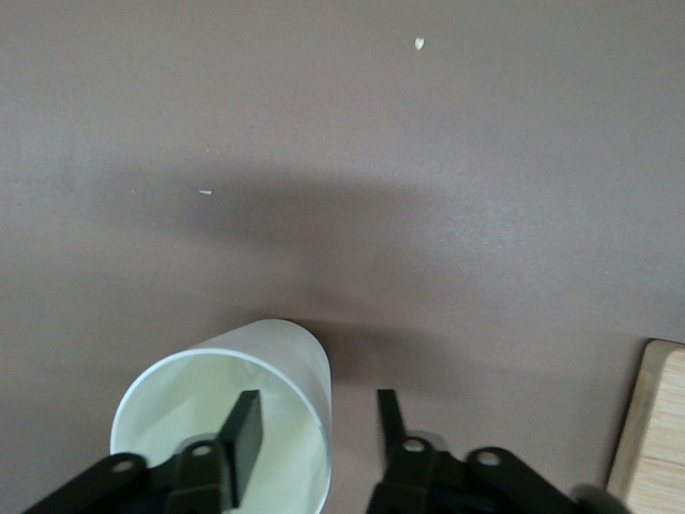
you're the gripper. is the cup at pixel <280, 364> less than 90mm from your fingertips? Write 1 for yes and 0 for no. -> 1
